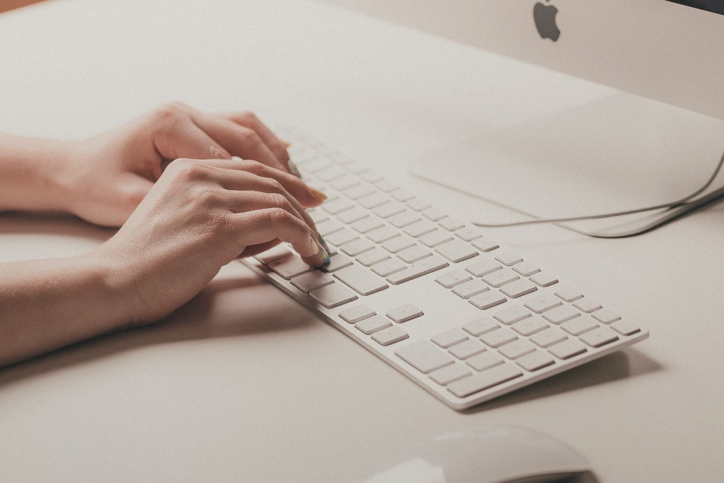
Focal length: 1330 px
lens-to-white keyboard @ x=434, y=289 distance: 1.112 metres.
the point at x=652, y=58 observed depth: 1.233 metres.
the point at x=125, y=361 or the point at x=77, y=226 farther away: The point at x=77, y=226.
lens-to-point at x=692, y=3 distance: 1.174 metres.
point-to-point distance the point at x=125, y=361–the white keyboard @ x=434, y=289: 0.256 metres.
